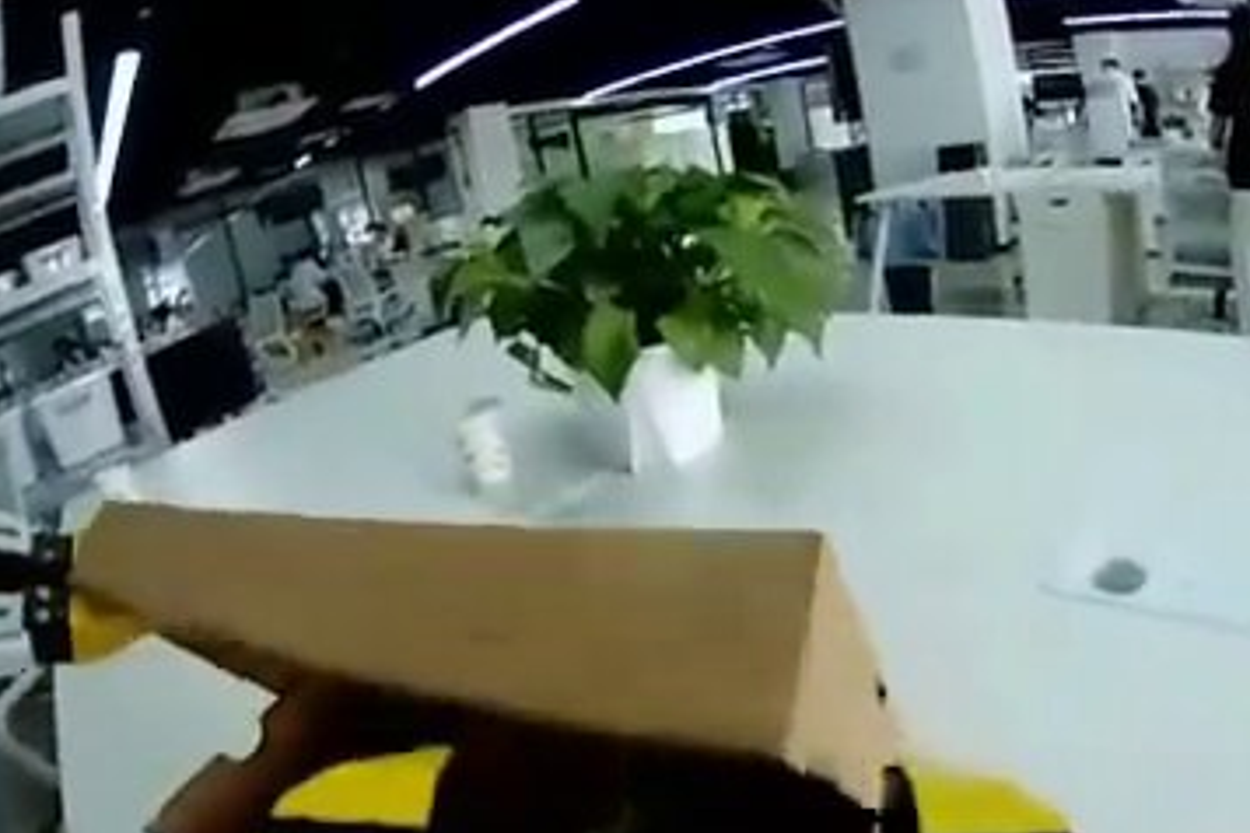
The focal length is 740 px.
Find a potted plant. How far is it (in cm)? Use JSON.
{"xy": [632, 281], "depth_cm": 62.7}
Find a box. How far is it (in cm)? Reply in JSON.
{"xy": [663, 712], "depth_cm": 10.8}
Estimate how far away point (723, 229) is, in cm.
61.9
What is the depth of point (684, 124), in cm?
581.8
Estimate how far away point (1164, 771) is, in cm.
26.4
